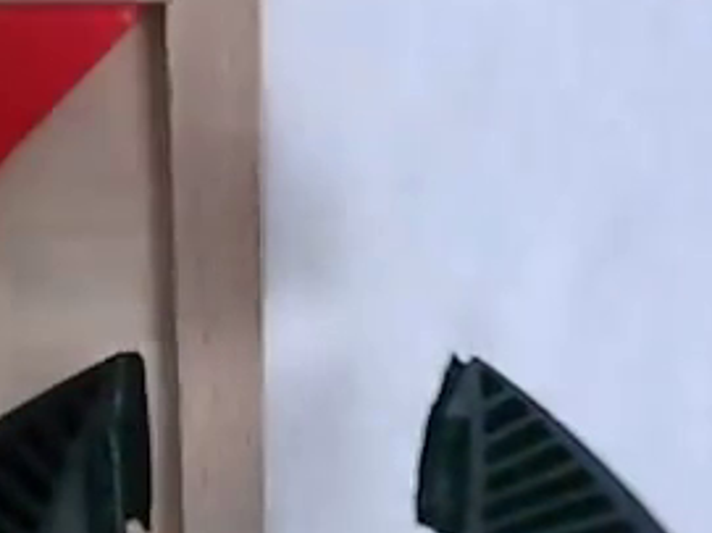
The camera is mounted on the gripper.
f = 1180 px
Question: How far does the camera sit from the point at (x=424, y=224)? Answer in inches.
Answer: about 6.2in

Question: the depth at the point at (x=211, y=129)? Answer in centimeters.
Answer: about 13.9cm

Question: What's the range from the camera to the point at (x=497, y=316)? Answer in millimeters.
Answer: about 163mm

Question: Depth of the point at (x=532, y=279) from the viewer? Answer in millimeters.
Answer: about 162mm

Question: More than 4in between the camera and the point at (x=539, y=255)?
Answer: yes

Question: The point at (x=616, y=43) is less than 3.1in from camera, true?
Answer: no

